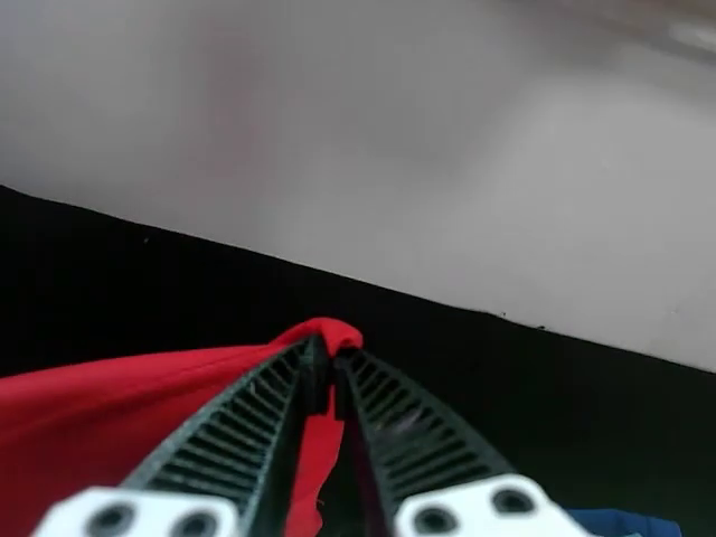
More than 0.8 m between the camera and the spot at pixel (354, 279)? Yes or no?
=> no
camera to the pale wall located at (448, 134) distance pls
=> 0.339 m
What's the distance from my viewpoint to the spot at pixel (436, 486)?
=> 0.083 m
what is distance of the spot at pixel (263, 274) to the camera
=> 0.413 m
